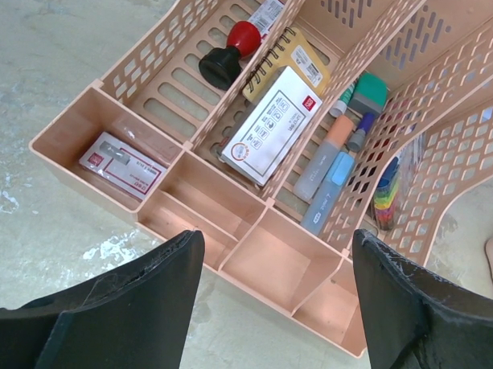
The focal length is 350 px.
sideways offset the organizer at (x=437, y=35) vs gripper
6in to the right.
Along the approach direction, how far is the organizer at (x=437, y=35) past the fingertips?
~11in.
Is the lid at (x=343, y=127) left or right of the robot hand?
Right.
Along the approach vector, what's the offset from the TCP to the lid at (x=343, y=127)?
~10in.
